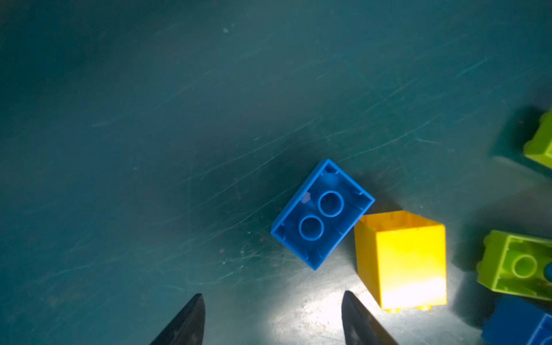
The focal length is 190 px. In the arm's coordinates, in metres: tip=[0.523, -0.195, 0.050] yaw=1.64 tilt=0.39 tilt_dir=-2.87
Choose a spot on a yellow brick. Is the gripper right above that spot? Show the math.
Yellow brick: at (402, 256)
Going straight down, the gripper lands at: (275, 262)
Gap right in the picture ≈ 0.064 m
Gap up in the picture ≈ 0.019 m
Picture right, in the arm's axes = (cos(yaw), sin(yaw)) = (cos(1.64), sin(1.64)) = (-0.069, 0.998)
Picture up, in the arm's axes = (-sin(yaw), cos(yaw)) = (-0.998, -0.069)
Move = gap right × picture right + gap up × picture up = 0.064 × (-0.069, 0.998) + 0.019 × (-0.998, -0.069) = (-0.023, 0.063) m
New position = tip + move = (0.523, -0.195) + (-0.023, 0.063) = (0.500, -0.132) m
Length of the move = √((-0.023)² + 0.063²) = 0.067 m
Lined up (within 0.02 m)? 0.067 ≥ 0.02, so no
